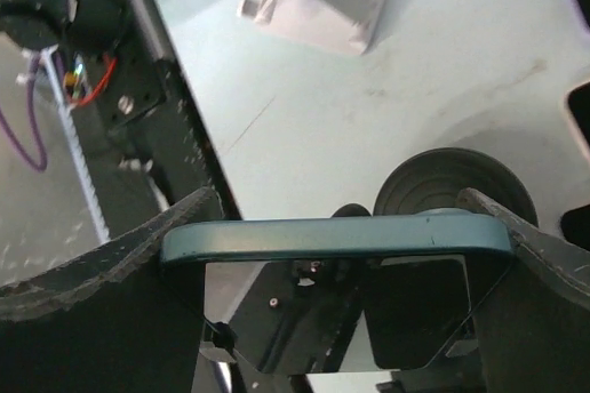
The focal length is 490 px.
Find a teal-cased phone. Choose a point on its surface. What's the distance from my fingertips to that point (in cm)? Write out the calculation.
Where the fingertips would meet: pixel (336, 197), depth ≈ 14.9 cm
Teal-cased phone: pixel (336, 238), depth ≈ 9.9 cm
Forward = object depth - fingertip depth = 9.9 - 14.9 = -5.0 cm
Right of the fingertips ≈ 0.0 cm
Down from the fingertips ≈ 0.2 cm
Straight-line distance = √(forward² + right² + down²) = √((-5.0)² + 0.0² + 0.2²) = 5.0 cm
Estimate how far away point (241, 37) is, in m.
0.446
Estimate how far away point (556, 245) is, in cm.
9.6
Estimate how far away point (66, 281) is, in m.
0.078
